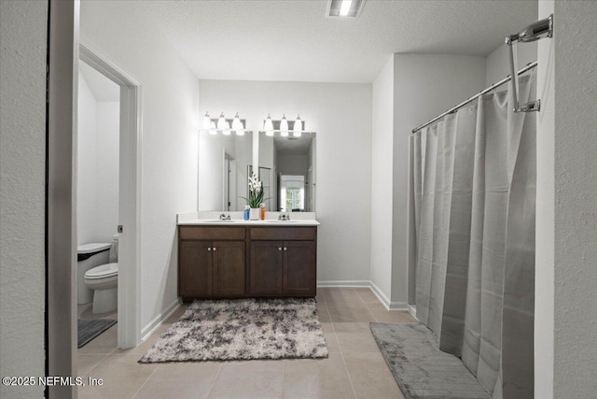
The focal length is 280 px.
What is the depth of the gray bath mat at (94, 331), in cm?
238.7
